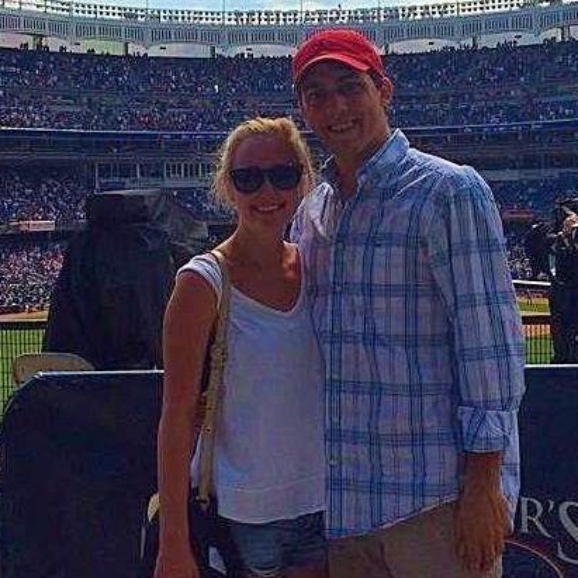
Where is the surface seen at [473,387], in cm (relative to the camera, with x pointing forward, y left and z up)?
(224, -44, -24)

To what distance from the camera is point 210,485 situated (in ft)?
8.24

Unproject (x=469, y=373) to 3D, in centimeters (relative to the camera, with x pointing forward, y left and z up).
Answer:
(224, -43, -20)

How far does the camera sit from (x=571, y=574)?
286cm

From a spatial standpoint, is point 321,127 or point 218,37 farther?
point 218,37

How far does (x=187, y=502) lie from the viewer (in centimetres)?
247

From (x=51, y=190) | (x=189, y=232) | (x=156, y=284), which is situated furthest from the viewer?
(x=51, y=190)

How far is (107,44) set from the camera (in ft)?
186

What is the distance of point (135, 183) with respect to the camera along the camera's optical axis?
1959 inches

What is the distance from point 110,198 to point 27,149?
4414 cm

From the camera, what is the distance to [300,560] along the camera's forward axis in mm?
2556

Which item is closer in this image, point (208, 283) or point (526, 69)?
point (208, 283)

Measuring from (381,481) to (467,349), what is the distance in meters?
0.41

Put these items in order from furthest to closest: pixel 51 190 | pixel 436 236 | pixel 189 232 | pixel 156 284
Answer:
pixel 51 190, pixel 189 232, pixel 156 284, pixel 436 236

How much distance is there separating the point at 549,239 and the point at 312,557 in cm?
424

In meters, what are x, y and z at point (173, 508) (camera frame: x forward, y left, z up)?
(2.44, 0.29, -0.56)

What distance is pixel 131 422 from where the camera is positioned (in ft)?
9.66

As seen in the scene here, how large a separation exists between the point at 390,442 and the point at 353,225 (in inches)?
21.7

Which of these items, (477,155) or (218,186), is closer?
(218,186)

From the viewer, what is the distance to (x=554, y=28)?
2144 inches

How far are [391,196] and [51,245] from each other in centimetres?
4288

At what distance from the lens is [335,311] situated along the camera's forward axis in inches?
93.9

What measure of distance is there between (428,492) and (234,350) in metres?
0.60
